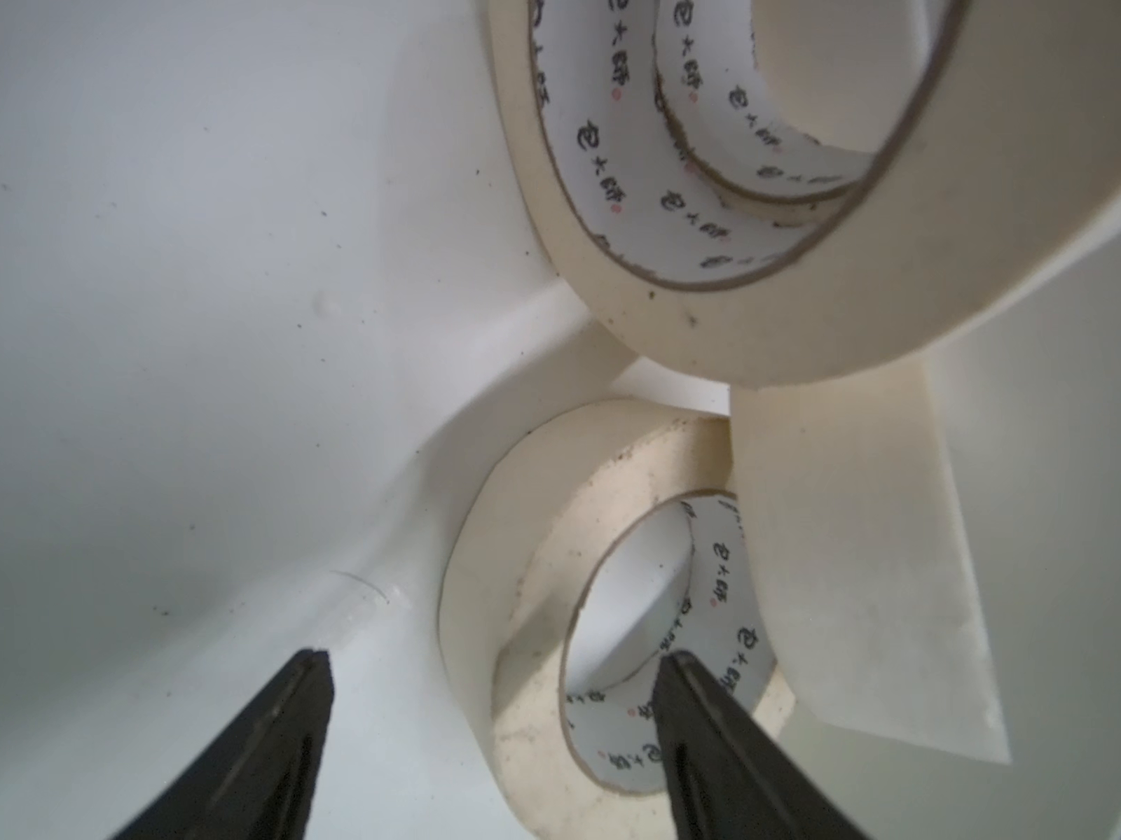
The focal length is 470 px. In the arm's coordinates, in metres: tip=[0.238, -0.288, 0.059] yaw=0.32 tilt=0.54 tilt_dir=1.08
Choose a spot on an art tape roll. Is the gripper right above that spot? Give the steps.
Art tape roll: at (620, 459)
Going straight down, the gripper lands at: (491, 657)
Error right in the image ≈ 0.032 m
Error up in the image ≈ 0.038 m
Image right, in the arm's axes = (cos(yaw), sin(yaw)) = (cos(0.32), sin(0.32)) = (0.949, 0.315)
Image up, in the arm's axes = (-sin(yaw), cos(yaw)) = (-0.315, 0.949)
Move = error right × image right + error up × image up = 0.032 × (0.949, 0.315) + 0.038 × (-0.315, 0.949) = (0.018, 0.046) m
Target = tip + move = (0.238, -0.288) + (0.018, 0.046) = (0.256, -0.242) m
Distance to move = √(0.018² + 0.046²) = 0.049 m
Lined up (within 0.02 m)? 0.049 ≥ 0.02, so no
